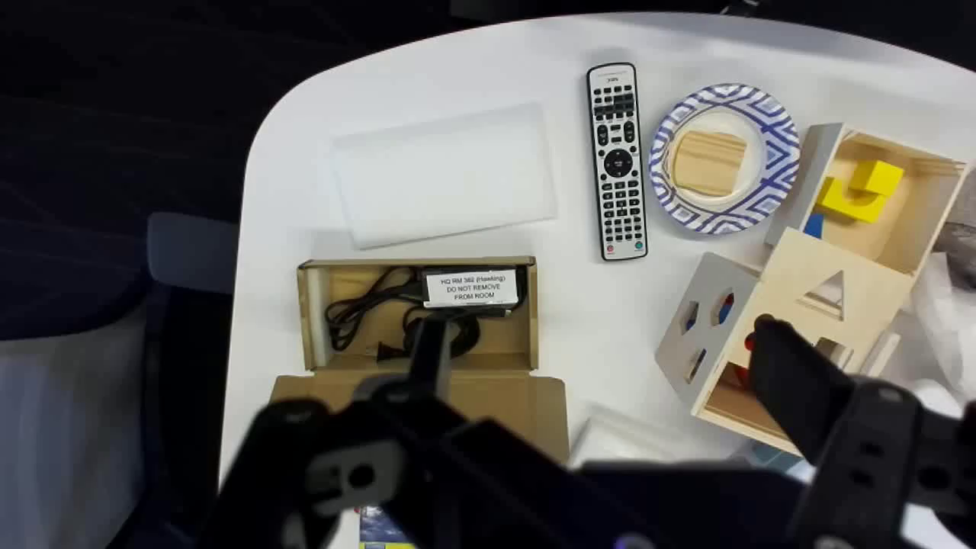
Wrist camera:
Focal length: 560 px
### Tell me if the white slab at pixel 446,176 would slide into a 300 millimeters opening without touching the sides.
yes

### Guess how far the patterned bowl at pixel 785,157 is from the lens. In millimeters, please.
about 571 millimeters

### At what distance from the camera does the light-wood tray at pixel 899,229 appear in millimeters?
about 604 millimeters

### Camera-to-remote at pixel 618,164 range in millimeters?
about 590 millimeters

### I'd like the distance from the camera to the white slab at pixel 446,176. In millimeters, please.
about 621 millimeters

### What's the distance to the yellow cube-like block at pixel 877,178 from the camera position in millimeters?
about 570 millimeters

